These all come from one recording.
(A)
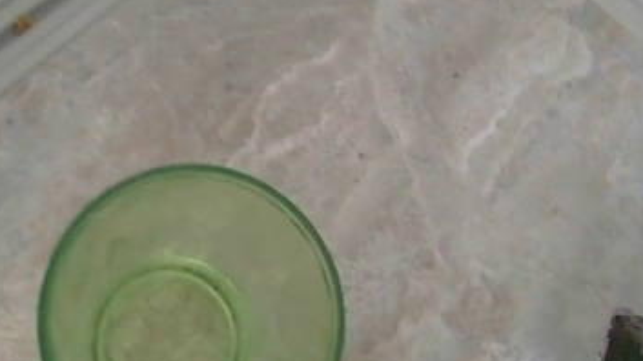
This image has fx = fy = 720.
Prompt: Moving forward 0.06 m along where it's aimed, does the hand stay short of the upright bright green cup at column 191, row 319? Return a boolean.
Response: true

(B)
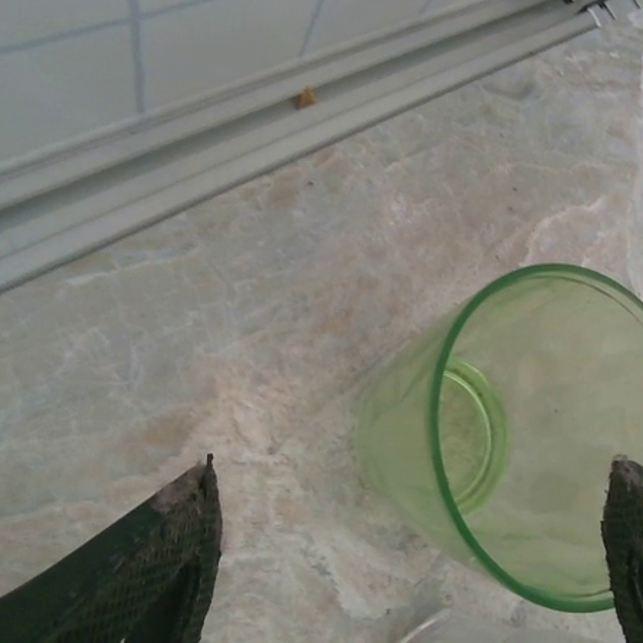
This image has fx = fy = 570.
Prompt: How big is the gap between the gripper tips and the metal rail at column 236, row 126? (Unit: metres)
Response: 0.228 m

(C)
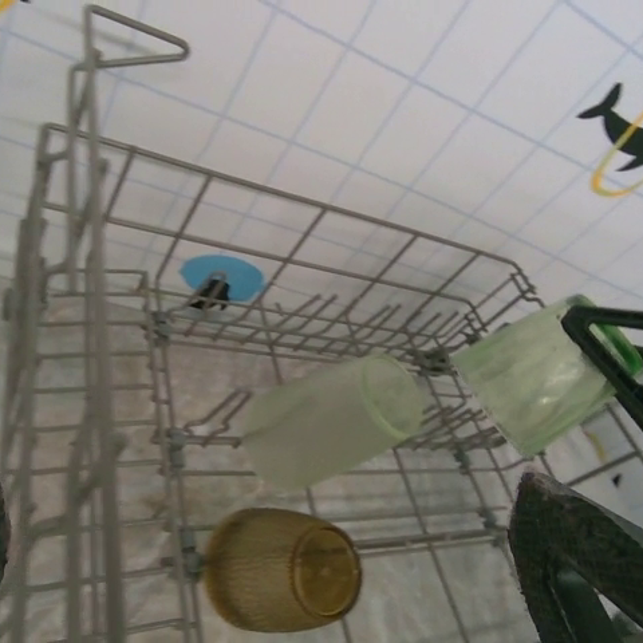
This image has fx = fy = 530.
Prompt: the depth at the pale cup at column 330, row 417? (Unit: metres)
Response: 0.335 m

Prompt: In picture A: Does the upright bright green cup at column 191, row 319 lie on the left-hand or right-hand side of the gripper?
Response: left

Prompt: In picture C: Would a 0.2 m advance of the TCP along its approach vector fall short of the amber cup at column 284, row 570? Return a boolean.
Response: false

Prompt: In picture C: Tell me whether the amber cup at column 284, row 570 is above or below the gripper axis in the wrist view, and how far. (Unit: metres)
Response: 0.168 m down

